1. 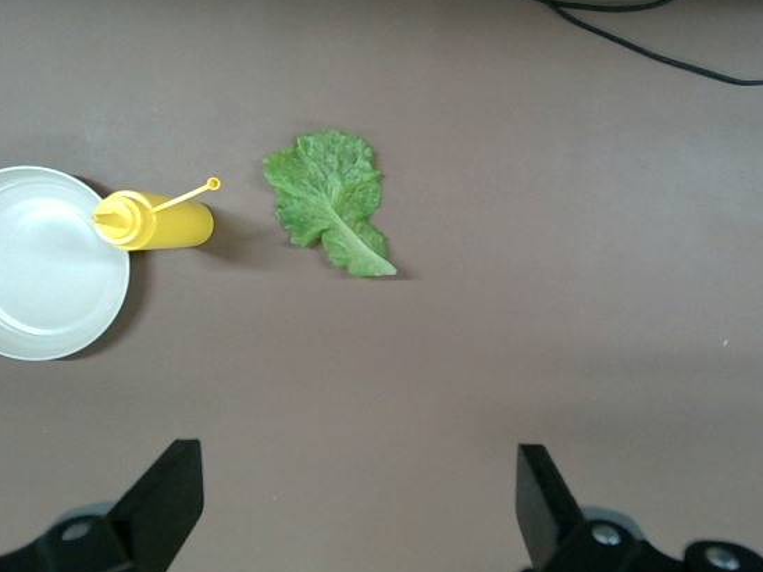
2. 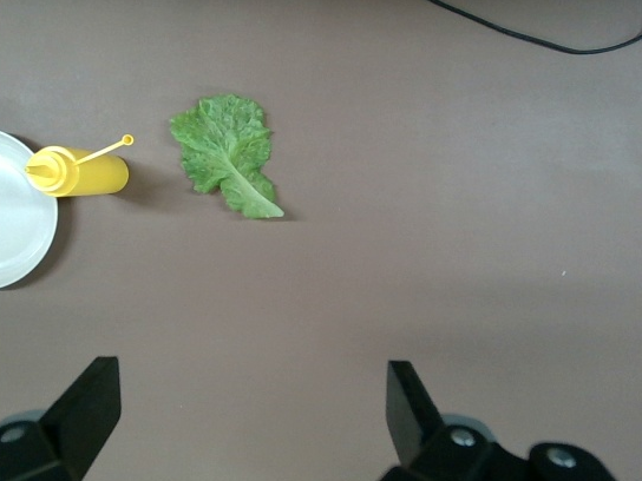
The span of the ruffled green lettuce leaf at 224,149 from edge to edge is 0.11m.
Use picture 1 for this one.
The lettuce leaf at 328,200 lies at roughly 0.54m from the camera.
